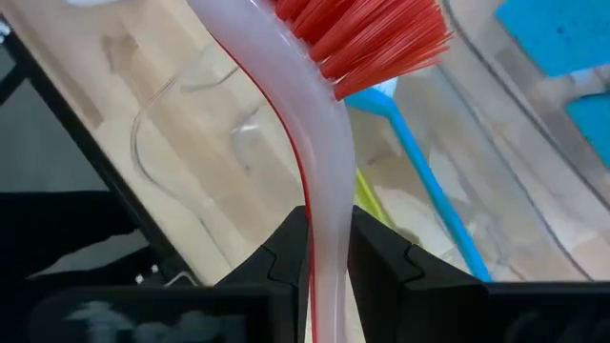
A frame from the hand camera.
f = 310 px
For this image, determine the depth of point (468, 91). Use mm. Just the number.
232

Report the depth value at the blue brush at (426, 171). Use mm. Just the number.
233

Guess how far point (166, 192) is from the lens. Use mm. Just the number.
297

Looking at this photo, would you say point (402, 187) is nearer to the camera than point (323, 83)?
No

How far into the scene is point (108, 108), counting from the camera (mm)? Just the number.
296

